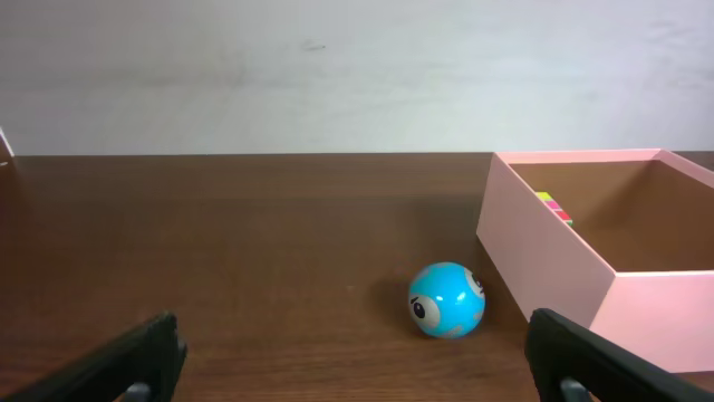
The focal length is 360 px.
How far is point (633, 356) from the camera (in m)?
0.07
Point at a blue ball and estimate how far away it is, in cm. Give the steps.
Location: (446, 299)
Edges: (408, 300), (484, 300)
Size in the image = 484 - 408 = 76 px
Physical size: about 5.6 cm
Distance = focal length * physical size / size in the image = 360 * 5.6 / 76 = 26.5 cm
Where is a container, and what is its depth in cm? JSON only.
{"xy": [546, 252], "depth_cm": 28.6}
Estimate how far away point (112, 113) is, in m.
0.57
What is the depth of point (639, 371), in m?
0.06
